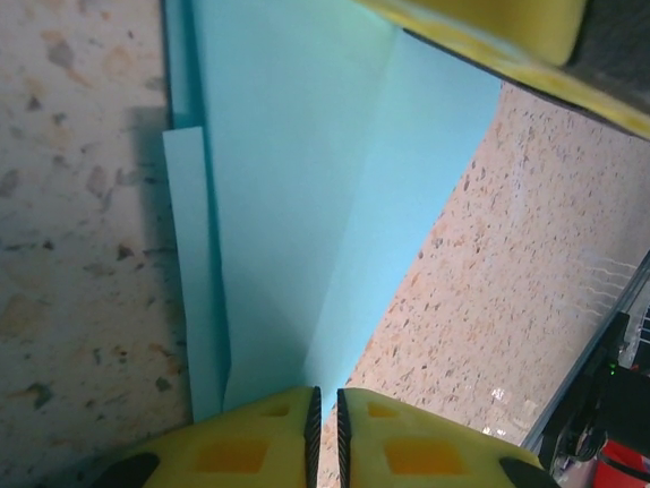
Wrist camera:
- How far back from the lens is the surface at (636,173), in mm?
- 313 mm, roughly.
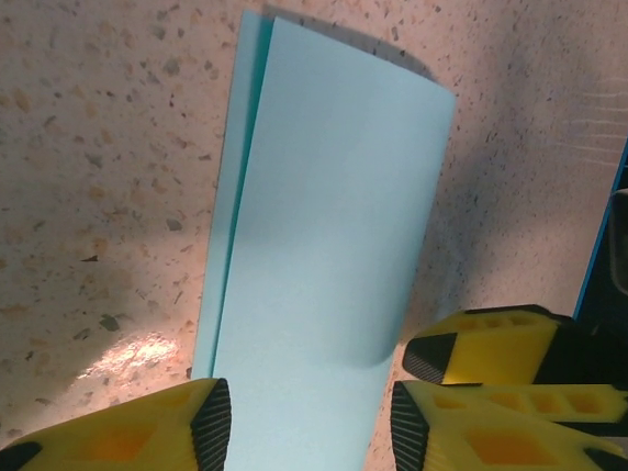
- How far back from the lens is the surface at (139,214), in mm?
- 94 mm, roughly.
